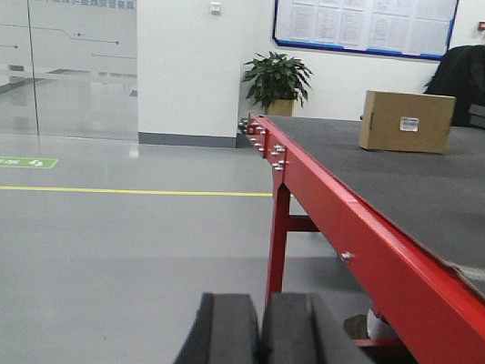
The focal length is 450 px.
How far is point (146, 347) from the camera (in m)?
1.515
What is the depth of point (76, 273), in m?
1.936
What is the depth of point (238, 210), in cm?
281.5
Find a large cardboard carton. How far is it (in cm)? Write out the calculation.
Location: (402, 122)
Edges: (363, 119), (450, 125)
Apparent size = √((450 - 363)² + (125 - 119)²) = 87 px
Actual size ≈ 19.5 cm
Distance = focal length · actual size / apparent size = 450 · 19.5 / 87 = 100.9 cm
